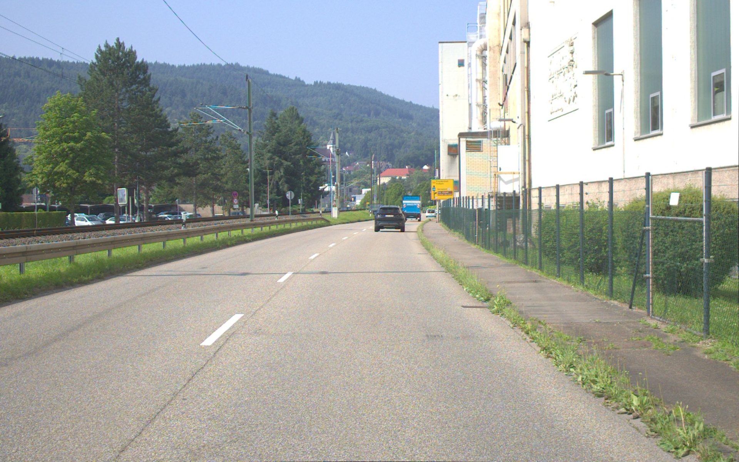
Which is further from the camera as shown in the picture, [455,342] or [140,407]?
[455,342]

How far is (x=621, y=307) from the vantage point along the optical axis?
1877 cm

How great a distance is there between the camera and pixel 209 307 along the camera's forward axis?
1962cm

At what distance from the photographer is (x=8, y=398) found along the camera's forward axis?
1038 cm

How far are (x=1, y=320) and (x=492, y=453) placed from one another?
10.4m

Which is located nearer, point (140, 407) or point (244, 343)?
point (140, 407)

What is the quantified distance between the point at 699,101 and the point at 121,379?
22155 millimetres

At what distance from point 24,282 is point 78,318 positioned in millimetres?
4359

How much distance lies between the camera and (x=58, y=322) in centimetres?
1682

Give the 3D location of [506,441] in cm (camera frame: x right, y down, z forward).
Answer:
(93, 142, 879)

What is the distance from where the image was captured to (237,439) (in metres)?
8.65

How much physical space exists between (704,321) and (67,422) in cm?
885

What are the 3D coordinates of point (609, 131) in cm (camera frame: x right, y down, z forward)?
(767, -297, 4182)

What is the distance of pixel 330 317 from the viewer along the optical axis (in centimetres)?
1833

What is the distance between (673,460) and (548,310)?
33.8 ft

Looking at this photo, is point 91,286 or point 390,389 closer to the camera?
point 390,389

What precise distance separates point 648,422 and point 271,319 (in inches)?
340

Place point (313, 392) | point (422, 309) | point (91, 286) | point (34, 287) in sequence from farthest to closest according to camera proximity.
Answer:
point (91, 286), point (34, 287), point (422, 309), point (313, 392)

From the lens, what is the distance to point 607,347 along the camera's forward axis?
13.8m

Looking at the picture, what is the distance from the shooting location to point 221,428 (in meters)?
9.11

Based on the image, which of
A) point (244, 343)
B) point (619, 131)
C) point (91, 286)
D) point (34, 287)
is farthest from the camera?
point (619, 131)

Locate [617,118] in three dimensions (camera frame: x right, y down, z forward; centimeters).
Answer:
(769, -329, 4047)

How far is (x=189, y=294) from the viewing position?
22.4 meters
